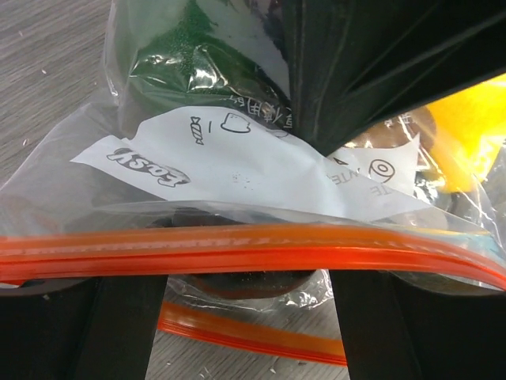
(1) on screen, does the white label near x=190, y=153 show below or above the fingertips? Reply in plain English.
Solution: In the photo, the white label near x=190, y=153 is above the fingertips.
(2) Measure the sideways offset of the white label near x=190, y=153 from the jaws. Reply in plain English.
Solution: The lateral move that lines the hand up with the white label near x=190, y=153 is 1.9 centimeters to the left.
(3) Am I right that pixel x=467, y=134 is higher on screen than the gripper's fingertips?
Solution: Yes.
